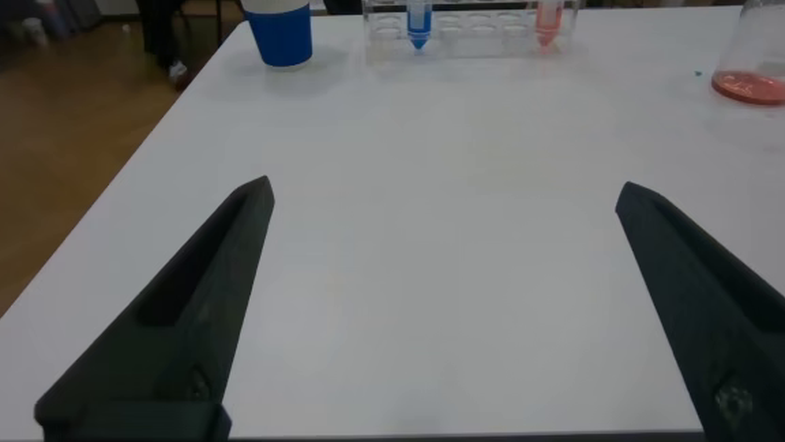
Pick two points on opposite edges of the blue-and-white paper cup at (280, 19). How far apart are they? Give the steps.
Actual size ≈ 6.4 cm
Opposite edges: (248, 21), (310, 18)
Size in the image = √((310 - 248)² + (21 - 18)²) = 62 px
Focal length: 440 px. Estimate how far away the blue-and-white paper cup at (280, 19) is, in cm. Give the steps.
Depth = focal length · actual size / size in the image = 440 · 6.4 / 62 = 45.4 cm
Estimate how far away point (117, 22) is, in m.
2.75
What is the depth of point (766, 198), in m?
0.33
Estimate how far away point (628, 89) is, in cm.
45.3
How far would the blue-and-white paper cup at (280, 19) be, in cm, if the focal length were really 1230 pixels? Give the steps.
Depth = focal length · actual size / size in the image = 1230 · 6.4 / 62 = 127.0 cm
